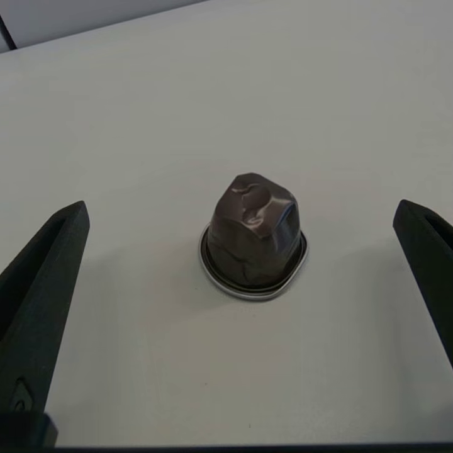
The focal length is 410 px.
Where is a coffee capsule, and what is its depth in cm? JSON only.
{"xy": [255, 242], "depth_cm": 11.9}
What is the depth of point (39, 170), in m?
0.176
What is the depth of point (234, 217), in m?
0.119
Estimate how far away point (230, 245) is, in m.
0.124
